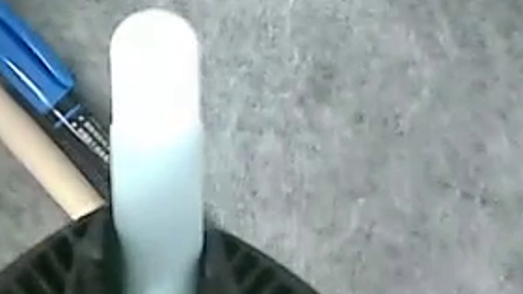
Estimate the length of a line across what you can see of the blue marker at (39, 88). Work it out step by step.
Physical size: about 1.7 cm
Edges: (22, 105), (65, 66)
Apparent size = sqrt((65 - 22)^2 + (105 - 66)^2) = 58 px
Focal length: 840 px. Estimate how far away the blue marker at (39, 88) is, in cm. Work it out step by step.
Distance from the camera = focal length * physical size / apparent size = 840 * 1.7 / 58 = 24.6 cm
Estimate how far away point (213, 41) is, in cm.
24.6
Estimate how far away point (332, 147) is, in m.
0.250
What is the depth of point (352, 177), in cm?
25.1
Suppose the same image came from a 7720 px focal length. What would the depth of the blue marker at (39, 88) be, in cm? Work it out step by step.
Distance from the camera = focal length * physical size / apparent size = 7720 * 1.7 / 58 = 226.3 cm
